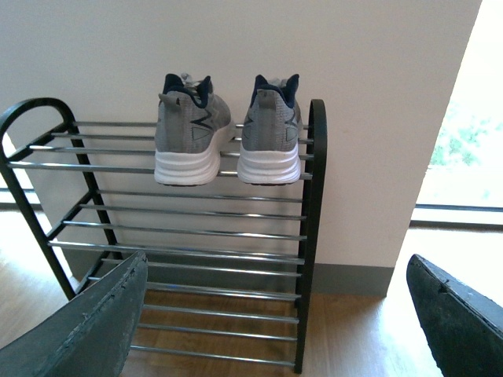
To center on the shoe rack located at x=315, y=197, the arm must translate right.
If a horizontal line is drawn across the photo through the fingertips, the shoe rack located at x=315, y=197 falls above it.
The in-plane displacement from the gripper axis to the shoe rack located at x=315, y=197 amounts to 8.1 cm right and 15.8 cm down.
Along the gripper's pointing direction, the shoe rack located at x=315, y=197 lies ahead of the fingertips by 30.4 cm.
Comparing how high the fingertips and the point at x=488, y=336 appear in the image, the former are higher.
